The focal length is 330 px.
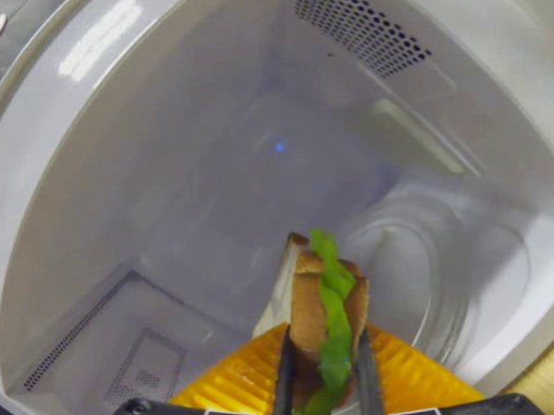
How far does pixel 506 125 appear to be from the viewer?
96 mm

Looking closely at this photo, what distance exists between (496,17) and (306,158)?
27.1cm

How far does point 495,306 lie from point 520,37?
0.143 meters

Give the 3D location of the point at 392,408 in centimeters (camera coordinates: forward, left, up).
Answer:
(6.8, -3.0, -6.5)

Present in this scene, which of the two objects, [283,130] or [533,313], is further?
[283,130]

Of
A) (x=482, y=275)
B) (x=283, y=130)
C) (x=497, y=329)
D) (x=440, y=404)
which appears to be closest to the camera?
(x=440, y=404)

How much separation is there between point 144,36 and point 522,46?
0.123 metres

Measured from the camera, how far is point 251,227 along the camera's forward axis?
346 millimetres

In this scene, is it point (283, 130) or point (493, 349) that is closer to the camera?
point (493, 349)

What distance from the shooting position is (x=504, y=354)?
10.7 cm

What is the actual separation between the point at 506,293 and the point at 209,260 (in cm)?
29.0

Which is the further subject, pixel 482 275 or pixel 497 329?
pixel 482 275

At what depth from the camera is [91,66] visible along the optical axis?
74 mm

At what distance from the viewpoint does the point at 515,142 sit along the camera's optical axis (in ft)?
0.329

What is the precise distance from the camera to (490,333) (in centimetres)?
12.1

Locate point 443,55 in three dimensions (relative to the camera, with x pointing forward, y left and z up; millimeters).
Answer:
(87, -56, 60)

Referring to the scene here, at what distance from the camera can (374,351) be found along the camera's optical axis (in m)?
0.107

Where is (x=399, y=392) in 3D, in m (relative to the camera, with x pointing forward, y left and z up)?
(0.077, -0.035, -0.065)

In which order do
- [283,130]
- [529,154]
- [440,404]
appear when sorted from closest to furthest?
[440,404], [529,154], [283,130]

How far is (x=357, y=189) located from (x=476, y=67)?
0.266 metres

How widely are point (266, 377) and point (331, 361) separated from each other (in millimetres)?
27

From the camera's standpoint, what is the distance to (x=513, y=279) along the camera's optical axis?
12.8 centimetres

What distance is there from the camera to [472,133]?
122 mm
